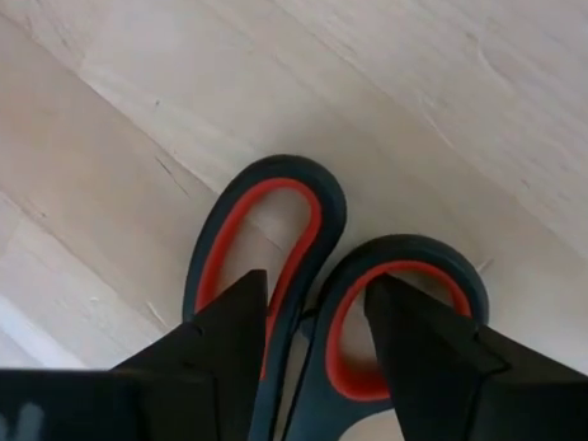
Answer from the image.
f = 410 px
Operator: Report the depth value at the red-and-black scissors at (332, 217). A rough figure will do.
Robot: Looks like 8 cm.
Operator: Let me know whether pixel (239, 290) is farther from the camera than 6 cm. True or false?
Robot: true
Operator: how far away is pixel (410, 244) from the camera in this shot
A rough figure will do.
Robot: Close to 8 cm.
